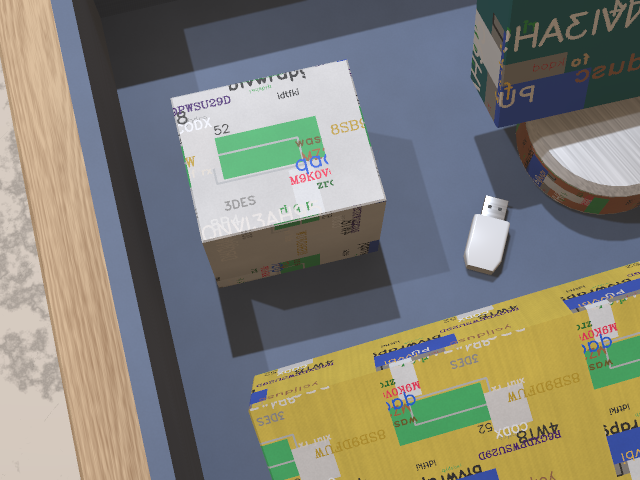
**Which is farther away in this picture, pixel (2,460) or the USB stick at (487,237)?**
pixel (2,460)

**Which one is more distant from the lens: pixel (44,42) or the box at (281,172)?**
pixel (44,42)

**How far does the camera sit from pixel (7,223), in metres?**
1.227

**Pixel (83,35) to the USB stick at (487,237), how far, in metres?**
0.219

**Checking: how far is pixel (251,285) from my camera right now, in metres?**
0.529

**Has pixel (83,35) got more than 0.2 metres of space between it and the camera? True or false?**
True

